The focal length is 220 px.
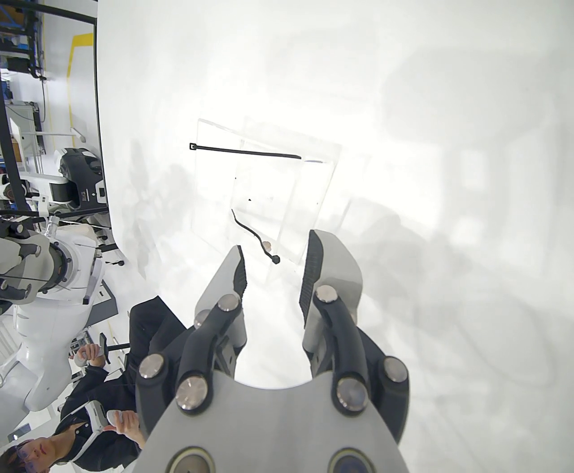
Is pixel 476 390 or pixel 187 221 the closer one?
pixel 476 390

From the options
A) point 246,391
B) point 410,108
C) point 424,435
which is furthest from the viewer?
point 424,435

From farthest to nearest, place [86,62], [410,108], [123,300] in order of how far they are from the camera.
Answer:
[123,300] > [86,62] > [410,108]

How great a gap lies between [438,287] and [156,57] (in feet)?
1.136

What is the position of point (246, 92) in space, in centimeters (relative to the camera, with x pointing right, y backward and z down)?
(-2.7, -17.4, -11.4)

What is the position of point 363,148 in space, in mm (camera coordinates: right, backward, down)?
(52, -132, -51)

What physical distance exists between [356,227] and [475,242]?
0.213 feet

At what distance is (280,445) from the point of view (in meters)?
0.048

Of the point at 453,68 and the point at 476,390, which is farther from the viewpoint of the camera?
the point at 476,390

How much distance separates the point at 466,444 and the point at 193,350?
0.687 ft

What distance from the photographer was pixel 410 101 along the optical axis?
11.1cm

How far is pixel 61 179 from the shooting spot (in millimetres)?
1679

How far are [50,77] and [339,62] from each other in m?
4.213

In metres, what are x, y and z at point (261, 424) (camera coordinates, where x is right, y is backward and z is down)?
(-0.004, -0.051, 0.048)

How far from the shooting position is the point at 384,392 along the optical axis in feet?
0.193

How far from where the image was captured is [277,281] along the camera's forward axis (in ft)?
0.683

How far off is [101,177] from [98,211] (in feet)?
0.952

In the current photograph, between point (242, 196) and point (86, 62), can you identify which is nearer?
point (242, 196)

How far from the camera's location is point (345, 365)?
0.061 meters

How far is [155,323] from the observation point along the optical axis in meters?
1.058

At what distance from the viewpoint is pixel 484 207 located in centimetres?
10.4

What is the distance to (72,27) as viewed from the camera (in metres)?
1.745

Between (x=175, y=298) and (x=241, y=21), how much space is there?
14.63 inches
